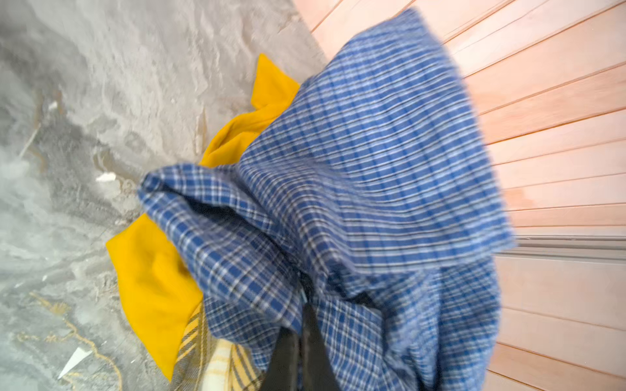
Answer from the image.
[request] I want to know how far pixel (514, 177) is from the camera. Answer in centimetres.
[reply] approximately 43.7 cm
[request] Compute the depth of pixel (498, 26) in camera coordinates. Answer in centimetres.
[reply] approximately 30.5 cm
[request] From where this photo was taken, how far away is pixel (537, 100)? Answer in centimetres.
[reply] approximately 34.2 cm
